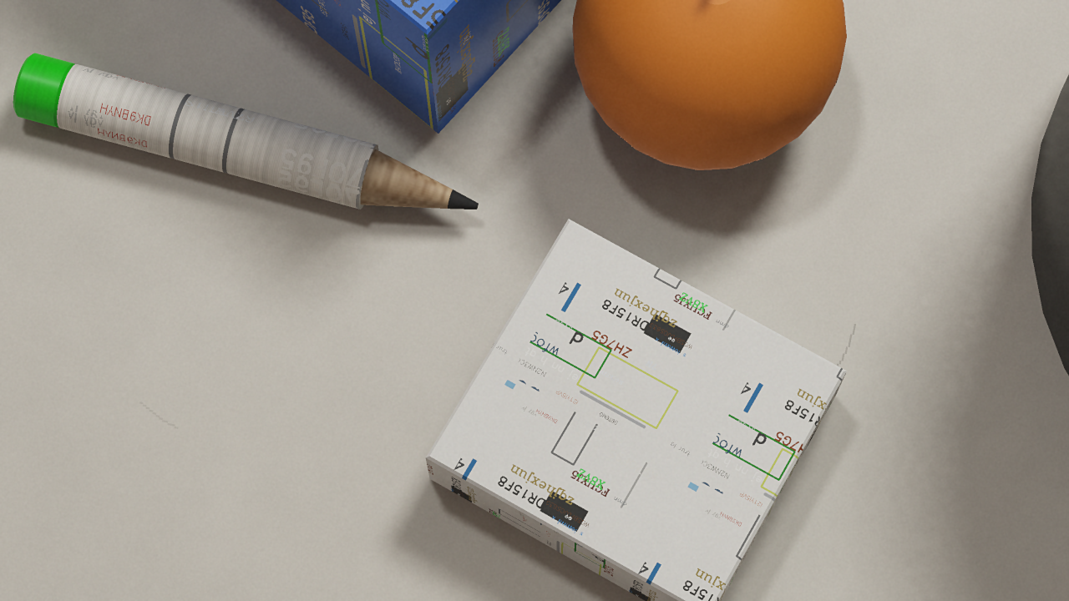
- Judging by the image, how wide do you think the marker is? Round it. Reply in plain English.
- To grasp the marker, the gripper must open about 2 centimetres.
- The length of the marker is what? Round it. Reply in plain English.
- The physical length of the marker comes to roughly 13 centimetres.
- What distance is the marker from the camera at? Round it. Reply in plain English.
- The estimated depth of the marker from the camera is 74 centimetres.
